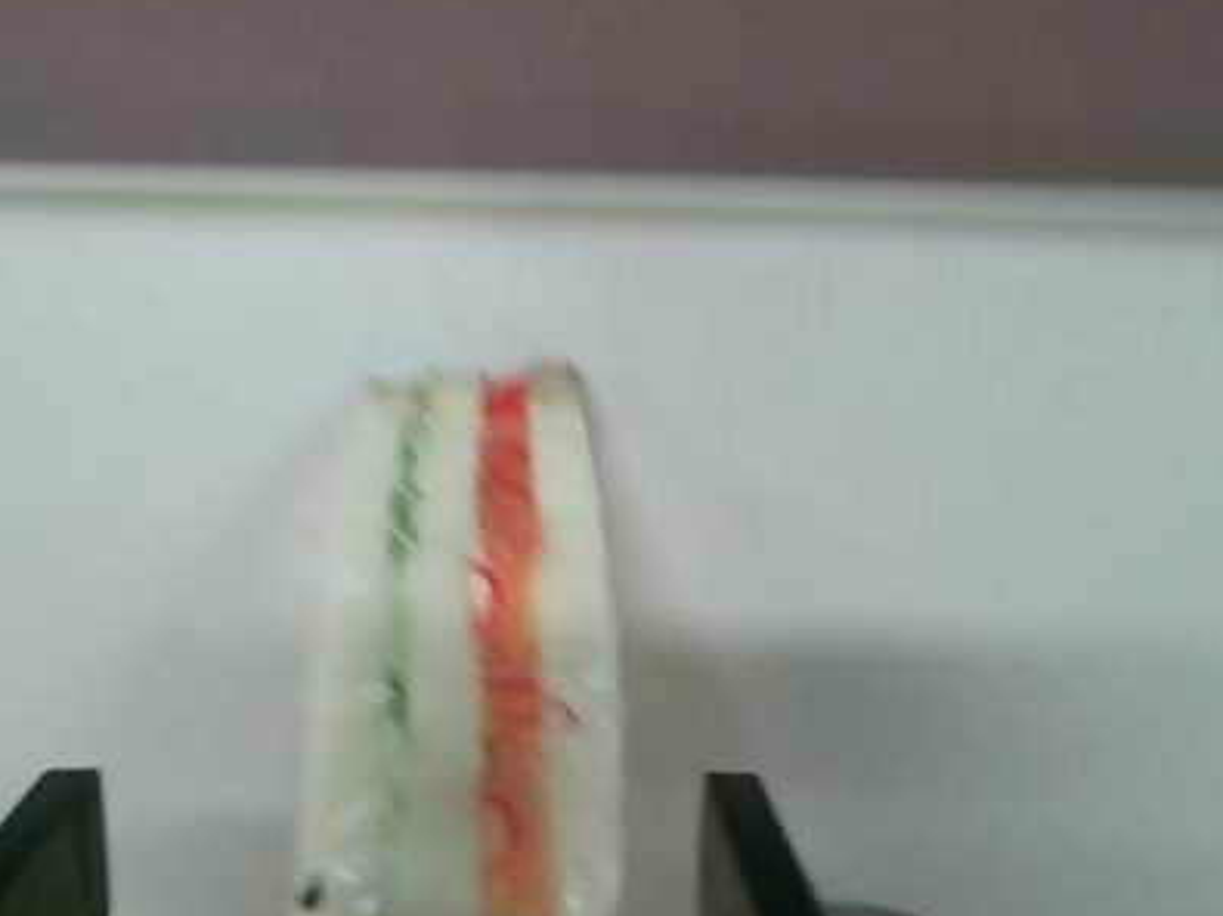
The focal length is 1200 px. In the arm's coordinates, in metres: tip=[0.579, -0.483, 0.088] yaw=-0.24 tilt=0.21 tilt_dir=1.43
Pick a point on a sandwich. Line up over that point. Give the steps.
Sandwich: at (465, 747)
Spot straight below the gripper: (435, 734)
Gap right in the image ≈ 0.006 m
Gap up in the image ≈ -0.003 m
Image right, in the arm's axes = (cos(yaw), sin(yaw)) = (cos(-0.24), sin(-0.24)) = (0.971, -0.238)
Image up, in the arm's axes = (-sin(yaw), cos(yaw)) = (0.238, 0.971)
Move = gap right × image right + gap up × image up = 0.006 × (0.971, -0.238) + (-0.003) × (0.238, 0.971) = (0.005, -0.004) m
New position = tip + move = (0.579, -0.483) + (0.005, -0.004) = (0.584, -0.487) m
Distance to move = √(0.005² + (-0.004)²) = 0.006 m
Lined up before moving (within 0.02 m)? 0.006 < 0.02, so yes
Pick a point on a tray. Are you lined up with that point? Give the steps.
Tray: at (989, 527)
Spot straight below the gripper: (435, 734)
Gap right in the image ≈ 0.117 m
Gap up in the image ≈ 0.032 m
Image right, in the arm's axes = (cos(yaw), sin(yaw)) = (cos(-0.24), sin(-0.24)) = (0.971, -0.238)
Image up, in the arm's axes = (-sin(yaw), cos(yaw)) = (0.238, 0.971)
Move = gap right × image right + gap up × image up = 0.117 × (0.971, -0.238) + 0.032 × (0.238, 0.971) = (0.121, 0.003) m
New position = tip + move = (0.579, -0.483) + (0.121, 0.003) = (0.700, -0.480) m
Distance to move = √(0.121² + 0.003²) = 0.121 m
Lined up (within 0.02 m)? 0.121 ≥ 0.02, so no
